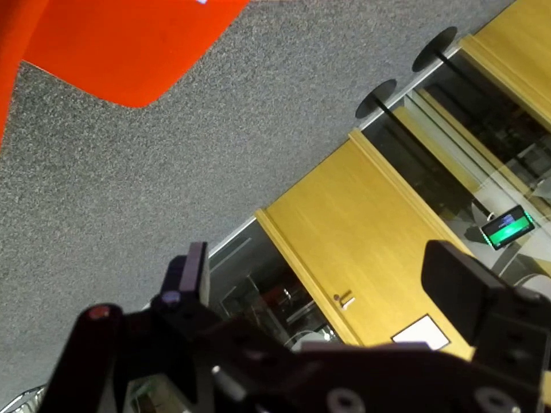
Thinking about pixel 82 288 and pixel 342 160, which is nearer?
pixel 82 288

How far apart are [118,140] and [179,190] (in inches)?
25.99

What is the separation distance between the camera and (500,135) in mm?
2938

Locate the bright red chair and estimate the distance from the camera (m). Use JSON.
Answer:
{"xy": [121, 51], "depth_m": 0.642}

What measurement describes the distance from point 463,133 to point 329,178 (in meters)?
0.98

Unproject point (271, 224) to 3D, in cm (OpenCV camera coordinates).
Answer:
(-4.0, 14.5, 317.2)

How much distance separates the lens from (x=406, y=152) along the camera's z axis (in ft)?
10.30

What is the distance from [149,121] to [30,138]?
0.44 m

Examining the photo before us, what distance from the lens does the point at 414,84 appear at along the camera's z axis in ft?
9.80

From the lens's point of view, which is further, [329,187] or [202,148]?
[329,187]

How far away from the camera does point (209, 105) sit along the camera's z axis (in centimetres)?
168.0

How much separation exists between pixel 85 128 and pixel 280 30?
2.784 feet

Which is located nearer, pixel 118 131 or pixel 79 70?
pixel 79 70

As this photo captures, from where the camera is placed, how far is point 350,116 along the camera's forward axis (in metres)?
2.75

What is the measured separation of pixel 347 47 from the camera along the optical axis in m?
2.00

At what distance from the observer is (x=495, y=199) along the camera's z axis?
2837 mm

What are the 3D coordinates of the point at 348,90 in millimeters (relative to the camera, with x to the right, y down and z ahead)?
(427, -691, 2401)

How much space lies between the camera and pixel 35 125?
1.20 metres
